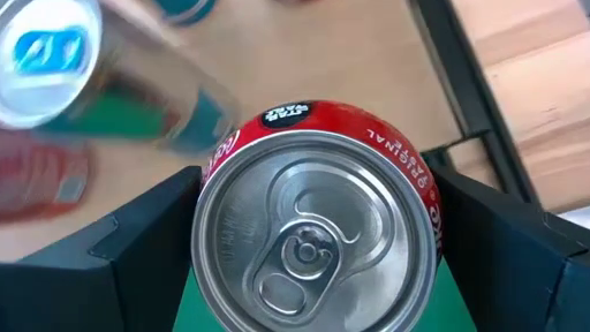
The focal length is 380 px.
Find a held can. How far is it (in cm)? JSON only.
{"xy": [317, 223], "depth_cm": 8.1}
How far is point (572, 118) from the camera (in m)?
0.327
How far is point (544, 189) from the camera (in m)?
0.322
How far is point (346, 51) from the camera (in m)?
0.236
